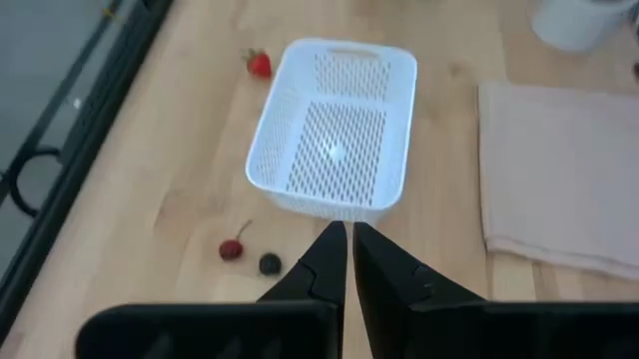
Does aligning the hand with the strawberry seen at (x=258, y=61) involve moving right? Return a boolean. false
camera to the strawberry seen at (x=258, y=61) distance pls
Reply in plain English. About 45.4 cm.
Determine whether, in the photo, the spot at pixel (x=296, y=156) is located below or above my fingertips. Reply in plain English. The spot at pixel (x=296, y=156) appears above the fingertips in the photo.
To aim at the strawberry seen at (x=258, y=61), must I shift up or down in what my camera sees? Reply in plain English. Needs to go up.
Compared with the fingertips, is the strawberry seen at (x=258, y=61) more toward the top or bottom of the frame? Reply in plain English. The strawberry seen at (x=258, y=61) is closer to the top edge than the fingertips.
